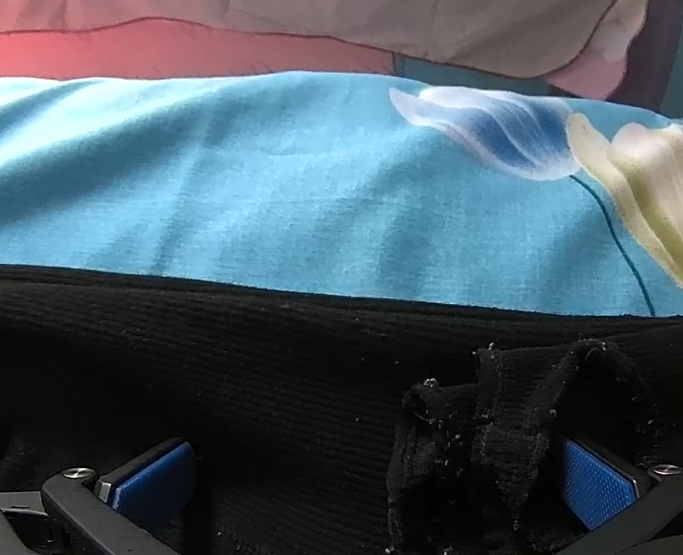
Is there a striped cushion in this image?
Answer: No
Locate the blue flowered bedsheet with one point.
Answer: x=201, y=180
